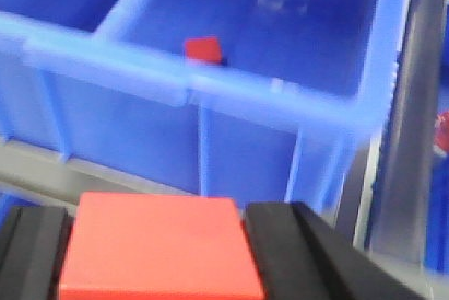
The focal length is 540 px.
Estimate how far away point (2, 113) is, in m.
0.49
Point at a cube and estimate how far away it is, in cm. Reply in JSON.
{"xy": [162, 291], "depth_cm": 8.8}
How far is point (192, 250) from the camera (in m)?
0.10
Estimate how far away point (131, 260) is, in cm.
9.5
